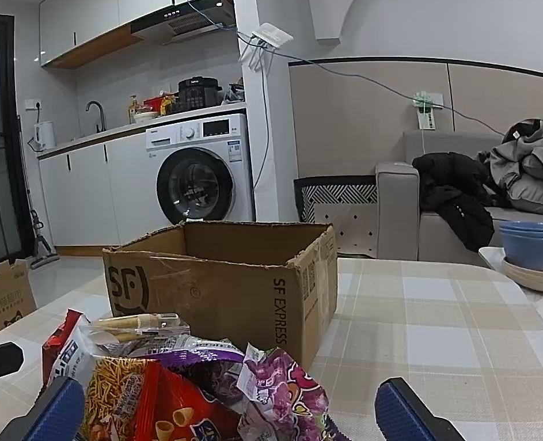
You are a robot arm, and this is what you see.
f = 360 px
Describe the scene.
An open cardboard box and a pile of colourful snack packets sit on a table with a pale checked cloth. Behind it are a white kitchen counter with a front-loading washing machine and a grey sofa with dark and grey clothes on it. Two dark gripper fingertips show at the bottom of the view.

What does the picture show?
It shows a heap of packaged snacks in front of an open cardboard box on a table, in a room with a kitchen area and a sofa.

Who is nearer to the camera, pixel (152,147) or the red chip bag seen at (179,431)?
red chip bag seen at (179,431)

I want to know how far pixel (338,136) is from the red chip bag seen at (179,431). In feet, please. Digits only.
8.5

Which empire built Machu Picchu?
The Inca Empire built Machu Picchu.

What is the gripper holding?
Nothing that can be clearly seen

